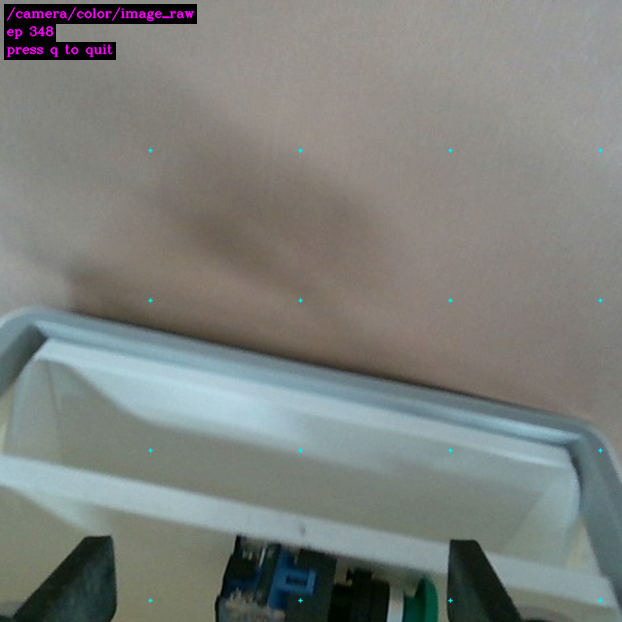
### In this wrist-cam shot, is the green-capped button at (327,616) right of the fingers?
yes

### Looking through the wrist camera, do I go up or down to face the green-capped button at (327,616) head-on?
down

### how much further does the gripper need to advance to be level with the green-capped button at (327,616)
31 millimetres

